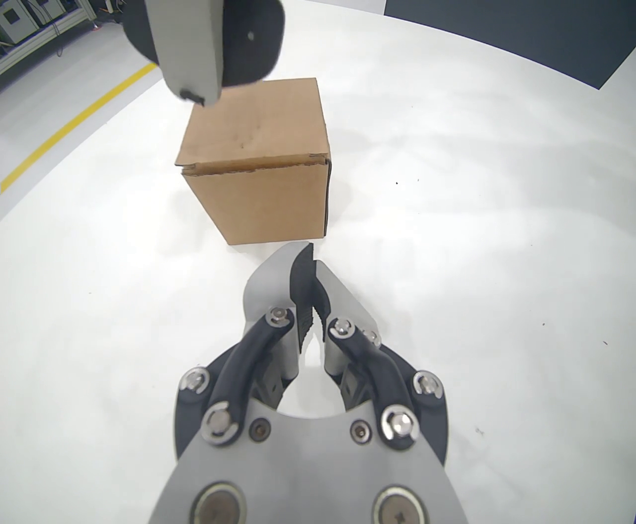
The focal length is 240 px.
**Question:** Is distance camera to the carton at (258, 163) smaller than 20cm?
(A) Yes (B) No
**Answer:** A

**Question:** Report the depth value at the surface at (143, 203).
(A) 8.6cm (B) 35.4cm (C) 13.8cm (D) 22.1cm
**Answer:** D

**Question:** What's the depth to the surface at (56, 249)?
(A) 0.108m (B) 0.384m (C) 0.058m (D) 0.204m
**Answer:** D

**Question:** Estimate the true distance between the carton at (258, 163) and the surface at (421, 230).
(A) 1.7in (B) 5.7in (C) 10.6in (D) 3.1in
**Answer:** B

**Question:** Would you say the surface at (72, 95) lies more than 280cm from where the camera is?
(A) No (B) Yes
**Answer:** A

